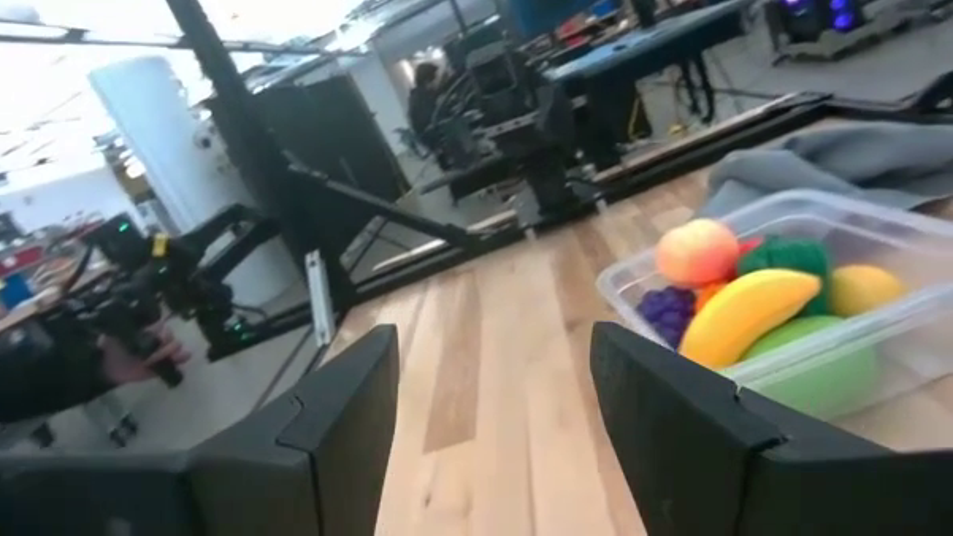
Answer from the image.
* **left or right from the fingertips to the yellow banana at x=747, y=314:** right
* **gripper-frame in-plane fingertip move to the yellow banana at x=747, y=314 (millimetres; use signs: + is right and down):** [158, 78]
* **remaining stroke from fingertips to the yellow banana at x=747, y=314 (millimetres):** 162
